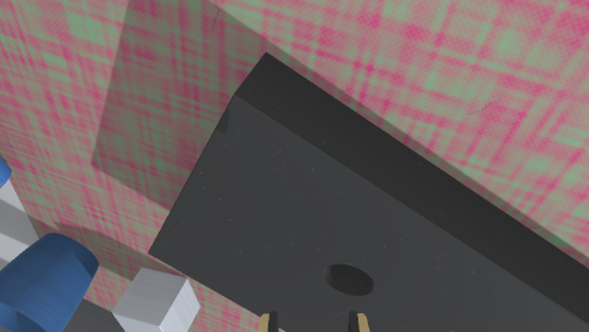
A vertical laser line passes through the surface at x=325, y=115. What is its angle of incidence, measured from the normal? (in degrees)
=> 90 deg
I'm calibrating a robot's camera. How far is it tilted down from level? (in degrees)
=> 42 deg
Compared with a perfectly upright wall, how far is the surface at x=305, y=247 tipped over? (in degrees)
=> 90 deg
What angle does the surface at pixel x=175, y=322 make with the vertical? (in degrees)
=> 0 deg
